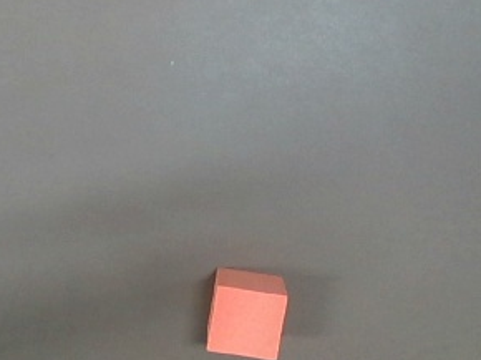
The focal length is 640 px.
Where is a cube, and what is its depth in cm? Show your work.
Location: (247, 314)
Edges: (241, 356), (253, 272)
Size in pixels = √((253 − 241)² + (356 − 272)²) = 85 px
Physical size ≈ 7.4 cm
Distance from the camera = focal length × physical size ÷ size in pixels = 640 × 7.4 ÷ 85 = 55.7 cm
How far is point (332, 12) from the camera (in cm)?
58.4
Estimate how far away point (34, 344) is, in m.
0.62
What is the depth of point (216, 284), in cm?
56.0
